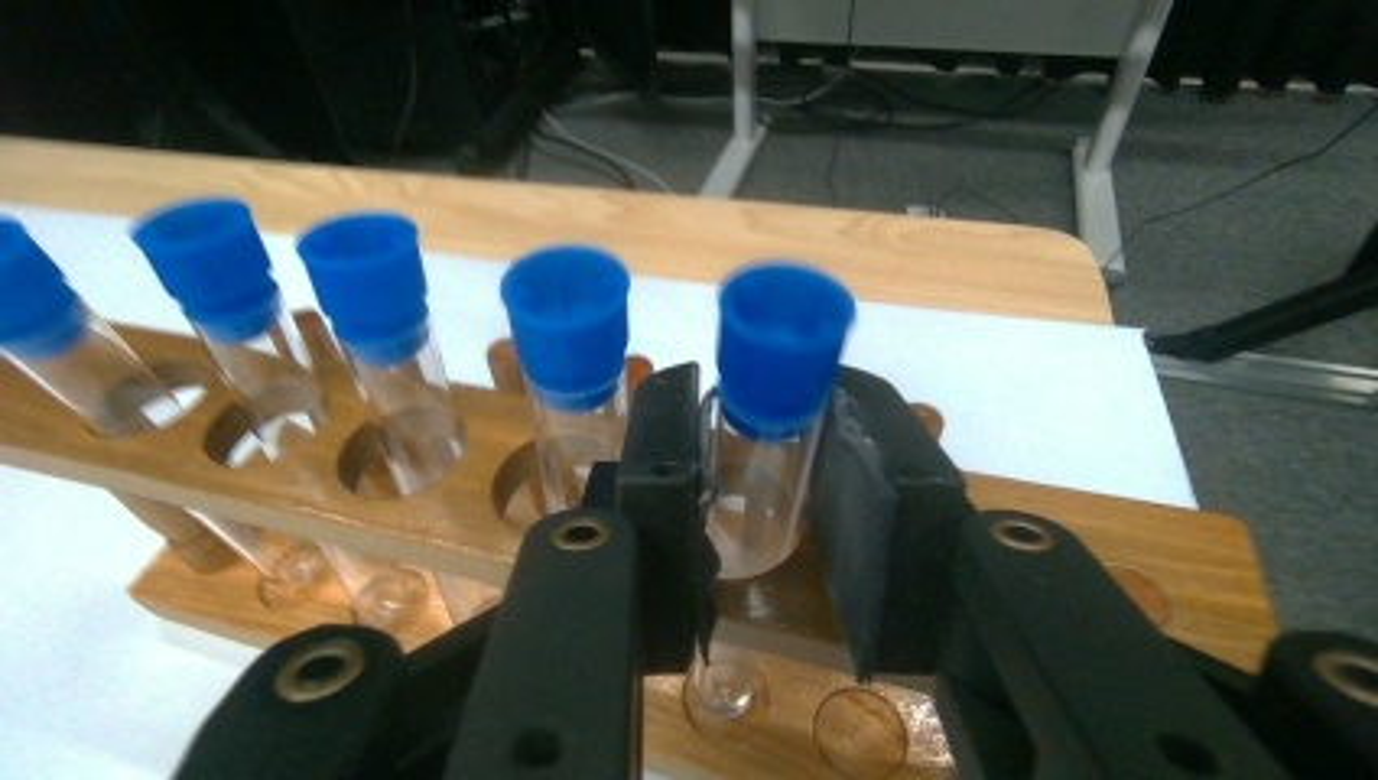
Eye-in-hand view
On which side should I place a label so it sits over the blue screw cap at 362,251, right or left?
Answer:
left
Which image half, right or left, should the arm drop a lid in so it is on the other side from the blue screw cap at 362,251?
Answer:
right
